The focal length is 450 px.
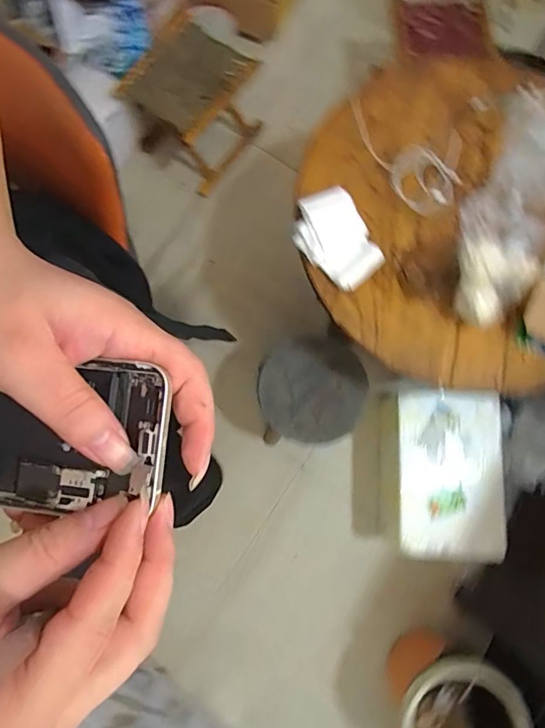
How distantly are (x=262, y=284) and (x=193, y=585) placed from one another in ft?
3.128

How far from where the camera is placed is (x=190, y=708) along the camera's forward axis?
1.157 m

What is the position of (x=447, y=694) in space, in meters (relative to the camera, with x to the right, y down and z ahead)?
(0.418, 0.788, 1.060)

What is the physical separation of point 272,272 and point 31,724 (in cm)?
134.0

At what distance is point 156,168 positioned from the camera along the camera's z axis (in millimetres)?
1505

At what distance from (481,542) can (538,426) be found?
0.326 m

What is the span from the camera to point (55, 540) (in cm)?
17.9

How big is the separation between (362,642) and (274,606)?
0.266 meters

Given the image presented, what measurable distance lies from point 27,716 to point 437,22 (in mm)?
1735

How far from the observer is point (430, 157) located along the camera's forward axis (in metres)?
0.949

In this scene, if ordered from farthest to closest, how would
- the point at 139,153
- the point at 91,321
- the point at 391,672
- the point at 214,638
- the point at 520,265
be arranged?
the point at 139,153 → the point at 214,638 → the point at 391,672 → the point at 520,265 → the point at 91,321

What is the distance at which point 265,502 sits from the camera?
4.576 feet

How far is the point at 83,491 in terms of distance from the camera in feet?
0.668

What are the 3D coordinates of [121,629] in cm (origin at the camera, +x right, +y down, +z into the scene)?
(-6.1, 10.7, 18.2)

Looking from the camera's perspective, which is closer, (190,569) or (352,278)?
(352,278)

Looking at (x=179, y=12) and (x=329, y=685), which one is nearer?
(x=329, y=685)

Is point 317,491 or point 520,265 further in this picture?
point 317,491

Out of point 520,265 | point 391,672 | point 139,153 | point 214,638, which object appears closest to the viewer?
point 520,265

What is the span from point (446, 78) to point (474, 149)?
0.194 meters

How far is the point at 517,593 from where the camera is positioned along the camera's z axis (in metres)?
1.146

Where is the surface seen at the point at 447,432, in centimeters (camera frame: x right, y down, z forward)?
(45.3, 17.7, 114.5)

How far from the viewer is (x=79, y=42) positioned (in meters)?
1.203

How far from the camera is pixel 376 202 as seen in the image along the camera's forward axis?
0.927m
